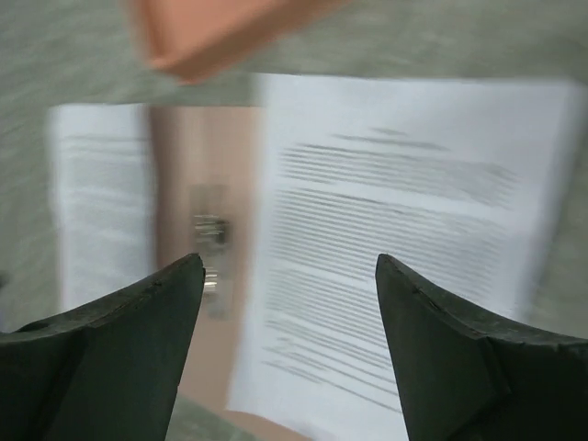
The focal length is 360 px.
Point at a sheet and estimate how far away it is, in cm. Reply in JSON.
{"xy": [442, 174], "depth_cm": 24.6}
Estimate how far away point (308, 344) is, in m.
0.311
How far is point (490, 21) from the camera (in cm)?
22.4
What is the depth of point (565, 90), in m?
0.208
